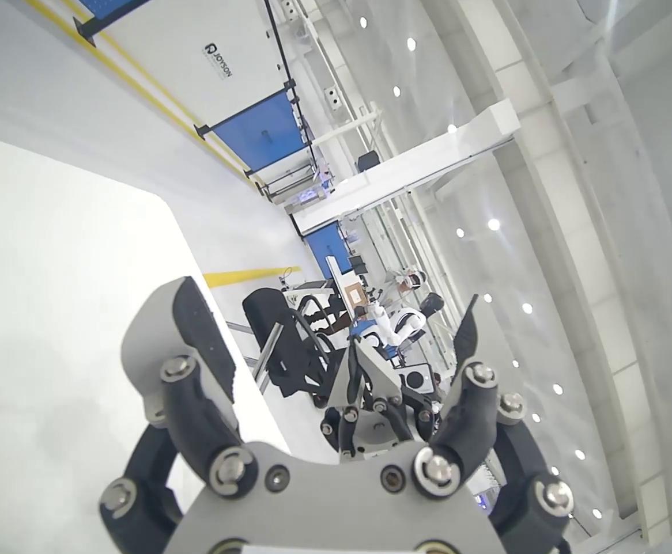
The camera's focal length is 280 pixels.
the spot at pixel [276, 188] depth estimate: 16 feet.
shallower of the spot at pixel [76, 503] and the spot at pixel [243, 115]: The spot at pixel [76, 503].
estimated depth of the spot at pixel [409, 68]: 15 feet.
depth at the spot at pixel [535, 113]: 10 feet.
